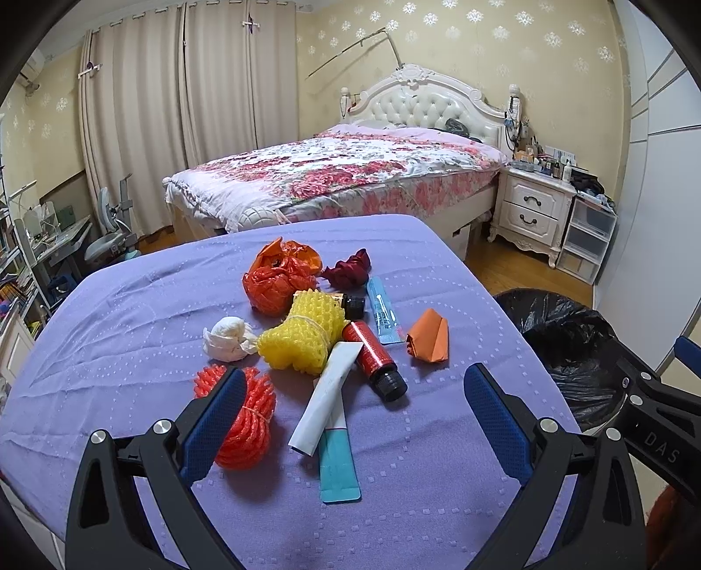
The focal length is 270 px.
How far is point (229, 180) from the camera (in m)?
0.81
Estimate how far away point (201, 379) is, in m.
0.16
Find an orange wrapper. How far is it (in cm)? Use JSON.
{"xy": [427, 339], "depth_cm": 21.2}
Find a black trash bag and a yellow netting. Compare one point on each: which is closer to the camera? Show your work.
Black trash bag: at (568, 335), depth ≈ 34.6 cm
Yellow netting: at (302, 341), depth ≈ 18.4 cm
Compare the depths: 18.4 < 34.6
Closer: yellow netting
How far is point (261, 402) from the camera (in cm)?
15.1
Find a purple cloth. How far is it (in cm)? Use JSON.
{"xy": [130, 379], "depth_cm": 19.2}
